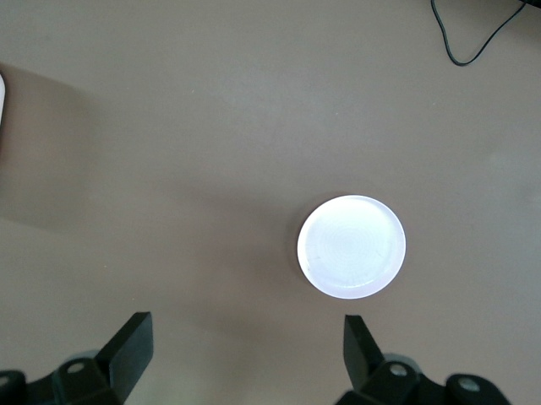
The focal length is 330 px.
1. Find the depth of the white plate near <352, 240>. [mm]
565 mm
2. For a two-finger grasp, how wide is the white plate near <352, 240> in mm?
185 mm
